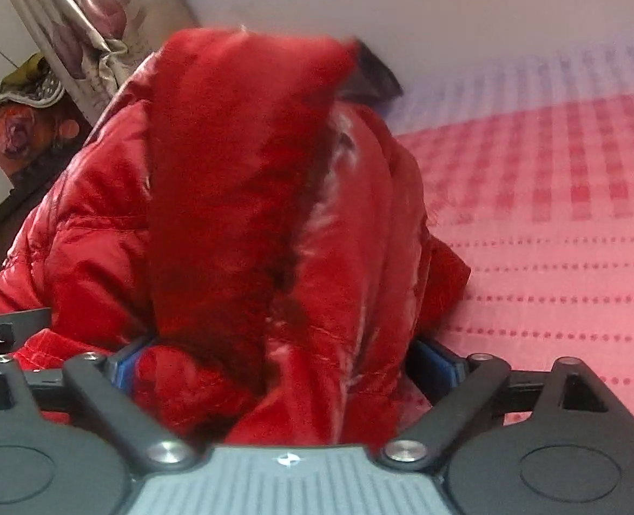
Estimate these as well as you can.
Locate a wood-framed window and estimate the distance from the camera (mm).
I can't tell, because I don't see any wood-framed window.
Find the pink checked bedspread. Give the pixel, then the depth in mm.
[589, 255], 166 millimeters
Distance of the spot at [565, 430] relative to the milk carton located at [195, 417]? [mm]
I can't spot any milk carton.
Find a floral curtain. Give the pixel, then the depth in mm.
[87, 11], 507 millimeters
